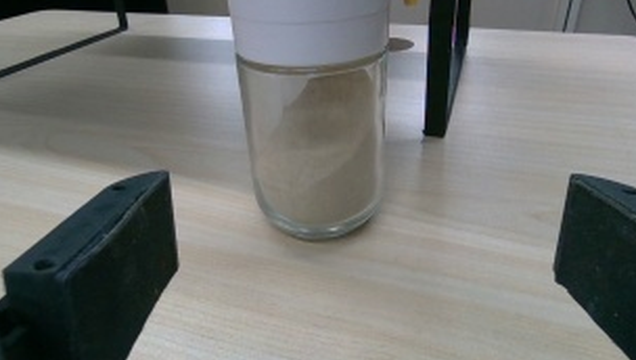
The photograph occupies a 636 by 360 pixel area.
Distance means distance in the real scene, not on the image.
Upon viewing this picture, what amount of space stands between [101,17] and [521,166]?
713 mm

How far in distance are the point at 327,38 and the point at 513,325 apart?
14.4 centimetres

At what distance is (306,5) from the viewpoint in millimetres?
181

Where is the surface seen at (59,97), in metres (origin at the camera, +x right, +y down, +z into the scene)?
(-0.250, -0.080, 0.437)

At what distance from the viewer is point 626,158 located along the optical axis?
31.2 centimetres

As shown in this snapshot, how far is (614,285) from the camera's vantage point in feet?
0.270

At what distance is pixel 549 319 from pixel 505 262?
36 millimetres

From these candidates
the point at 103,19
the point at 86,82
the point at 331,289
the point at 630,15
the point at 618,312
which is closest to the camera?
the point at 618,312

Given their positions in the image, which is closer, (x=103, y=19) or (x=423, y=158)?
(x=423, y=158)

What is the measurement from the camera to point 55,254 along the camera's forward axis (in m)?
0.064

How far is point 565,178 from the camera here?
291 mm

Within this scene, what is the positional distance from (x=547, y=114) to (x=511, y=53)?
0.581ft

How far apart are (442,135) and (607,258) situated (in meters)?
0.270

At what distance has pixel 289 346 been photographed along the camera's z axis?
0.613 feet

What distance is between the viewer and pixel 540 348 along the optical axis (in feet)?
0.599

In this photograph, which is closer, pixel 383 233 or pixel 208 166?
pixel 383 233

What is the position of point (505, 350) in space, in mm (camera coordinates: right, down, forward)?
(75, 68, 182)

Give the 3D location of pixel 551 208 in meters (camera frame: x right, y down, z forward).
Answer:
(0.136, 0.016, 0.265)

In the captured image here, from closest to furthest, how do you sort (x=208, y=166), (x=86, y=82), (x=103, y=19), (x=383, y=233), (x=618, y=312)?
(x=618, y=312) → (x=383, y=233) → (x=208, y=166) → (x=86, y=82) → (x=103, y=19)

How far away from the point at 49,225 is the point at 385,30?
0.213 meters

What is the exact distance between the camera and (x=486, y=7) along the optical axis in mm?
1276

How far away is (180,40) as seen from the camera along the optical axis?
1.989 feet

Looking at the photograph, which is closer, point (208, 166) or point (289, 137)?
point (289, 137)
